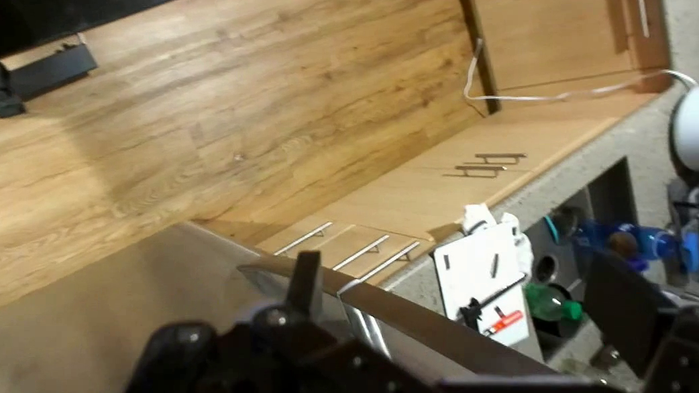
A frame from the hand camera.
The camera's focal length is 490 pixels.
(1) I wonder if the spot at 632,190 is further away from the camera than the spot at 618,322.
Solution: yes
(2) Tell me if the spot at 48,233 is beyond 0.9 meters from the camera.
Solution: yes
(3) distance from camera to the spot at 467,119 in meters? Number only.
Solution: 2.21
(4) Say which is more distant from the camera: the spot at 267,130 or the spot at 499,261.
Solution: spot at 267,130
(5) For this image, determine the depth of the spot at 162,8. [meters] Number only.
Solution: 1.54
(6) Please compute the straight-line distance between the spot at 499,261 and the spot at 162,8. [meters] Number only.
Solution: 1.24
